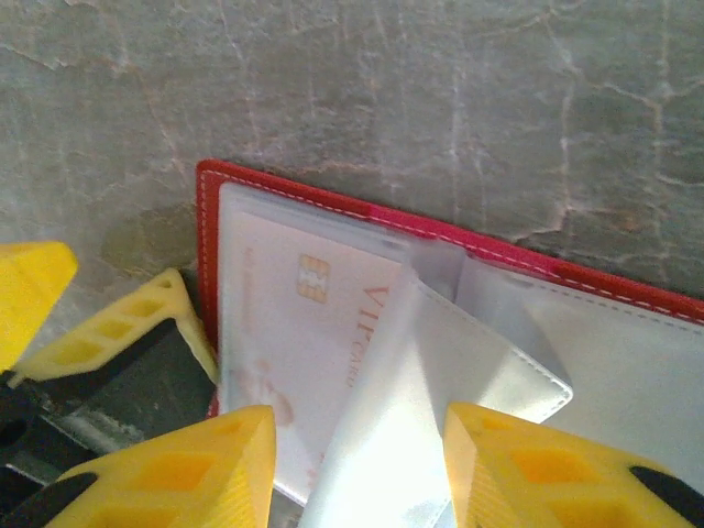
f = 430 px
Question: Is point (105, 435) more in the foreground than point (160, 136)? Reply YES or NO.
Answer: YES

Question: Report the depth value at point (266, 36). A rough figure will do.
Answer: about 109 mm

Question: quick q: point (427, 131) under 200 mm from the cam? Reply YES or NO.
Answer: YES

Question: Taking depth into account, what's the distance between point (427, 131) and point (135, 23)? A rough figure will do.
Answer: about 103 mm

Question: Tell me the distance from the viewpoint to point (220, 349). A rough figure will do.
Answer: about 144 mm

